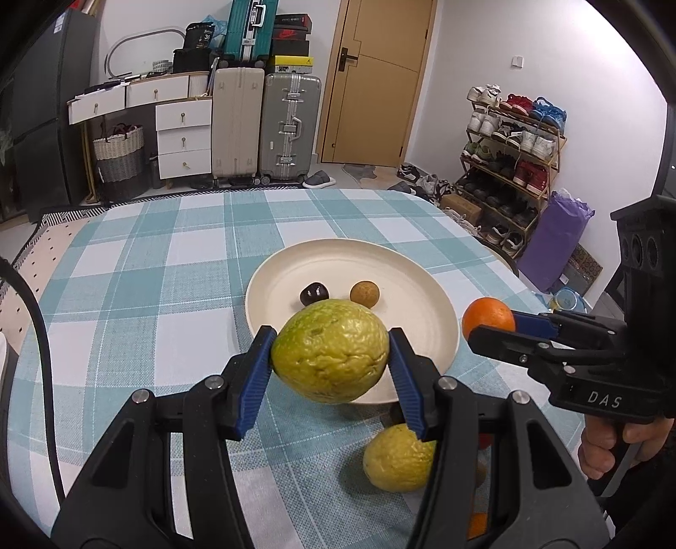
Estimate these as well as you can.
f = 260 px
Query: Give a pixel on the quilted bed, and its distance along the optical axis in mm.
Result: I don't see any quilted bed in this image.
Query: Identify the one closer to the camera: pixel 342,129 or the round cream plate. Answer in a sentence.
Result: Of the round cream plate and pixel 342,129, the one nearer the lens is the round cream plate.
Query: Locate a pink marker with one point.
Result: I don't see a pink marker.
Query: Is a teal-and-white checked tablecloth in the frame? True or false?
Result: true
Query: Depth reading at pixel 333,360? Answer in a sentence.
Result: The image puts pixel 333,360 at a depth of 91 millimetres.
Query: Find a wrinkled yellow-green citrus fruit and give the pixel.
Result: 329,350
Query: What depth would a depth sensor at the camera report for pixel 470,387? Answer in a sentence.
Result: Pixel 470,387 lies at roughly 214 millimetres from the camera.
